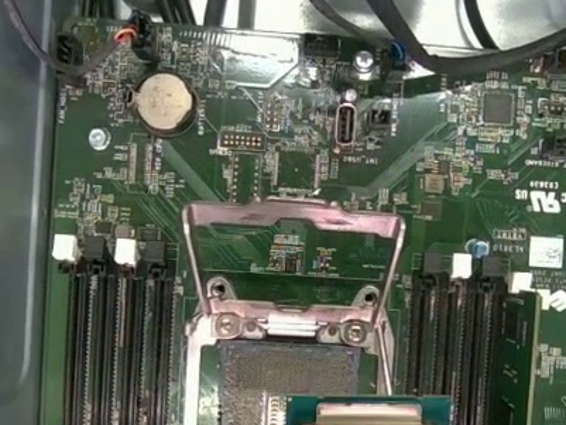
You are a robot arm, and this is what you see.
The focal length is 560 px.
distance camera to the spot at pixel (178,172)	214 mm.
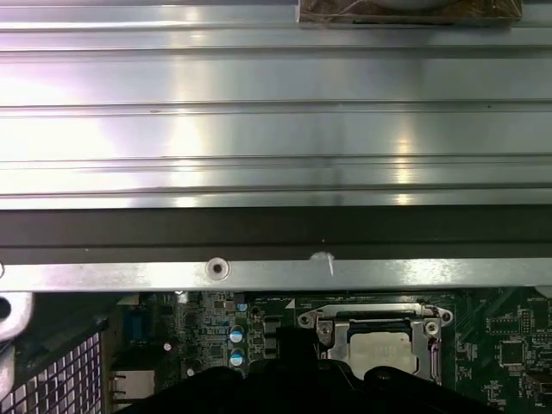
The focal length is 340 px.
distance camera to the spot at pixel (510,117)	252 mm.
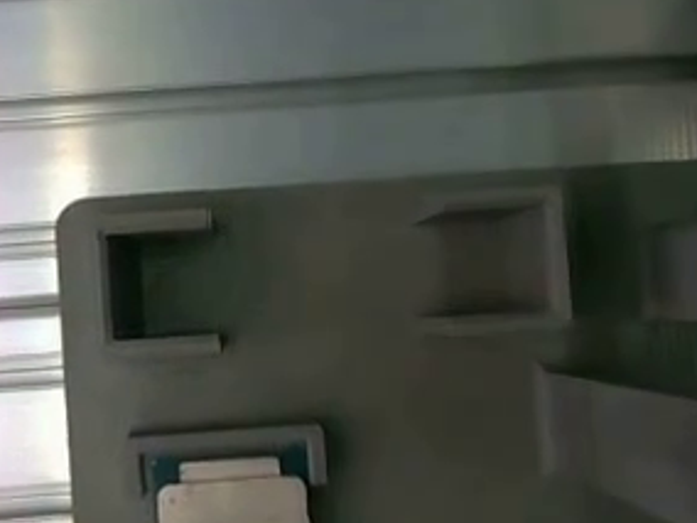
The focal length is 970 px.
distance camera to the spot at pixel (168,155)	293 mm.
